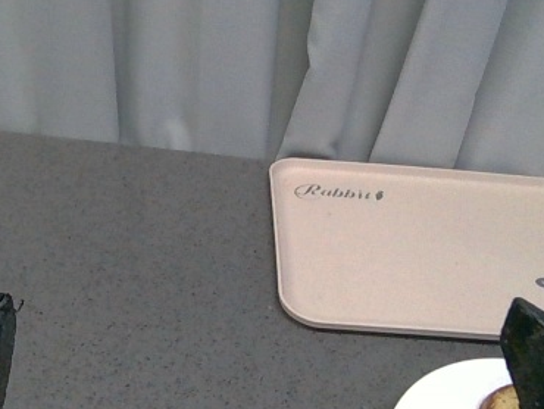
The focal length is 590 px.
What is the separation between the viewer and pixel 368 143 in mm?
712

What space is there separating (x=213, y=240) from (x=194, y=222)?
1.33 inches

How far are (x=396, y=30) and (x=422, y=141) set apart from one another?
0.439 feet

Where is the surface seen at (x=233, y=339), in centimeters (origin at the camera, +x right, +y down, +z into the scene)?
(-3.1, 10.6, 46.3)

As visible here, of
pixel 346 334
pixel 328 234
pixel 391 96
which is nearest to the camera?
pixel 346 334

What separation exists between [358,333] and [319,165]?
26.2 cm

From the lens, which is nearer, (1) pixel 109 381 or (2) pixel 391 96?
(1) pixel 109 381

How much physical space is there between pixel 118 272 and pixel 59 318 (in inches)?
2.86

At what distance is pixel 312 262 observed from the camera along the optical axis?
55.8 cm

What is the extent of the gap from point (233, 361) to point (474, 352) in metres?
0.20

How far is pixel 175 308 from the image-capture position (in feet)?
1.59

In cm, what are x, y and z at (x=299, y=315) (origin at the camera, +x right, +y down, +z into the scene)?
(2.1, 9.1, 48.5)

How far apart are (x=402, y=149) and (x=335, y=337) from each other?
29.7cm

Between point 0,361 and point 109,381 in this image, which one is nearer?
point 0,361

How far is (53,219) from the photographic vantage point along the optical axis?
1.860ft

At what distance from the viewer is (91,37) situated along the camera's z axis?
25.15 inches

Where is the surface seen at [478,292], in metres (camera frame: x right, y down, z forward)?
(0.185, 0.079, 0.555)

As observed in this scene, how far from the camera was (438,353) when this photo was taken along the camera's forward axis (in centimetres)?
48.5

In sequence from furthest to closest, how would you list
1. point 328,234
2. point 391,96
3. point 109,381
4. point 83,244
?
point 391,96 → point 328,234 → point 83,244 → point 109,381

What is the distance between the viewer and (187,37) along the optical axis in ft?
2.10

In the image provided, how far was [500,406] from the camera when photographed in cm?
39.9

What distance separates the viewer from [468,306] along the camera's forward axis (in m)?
0.53
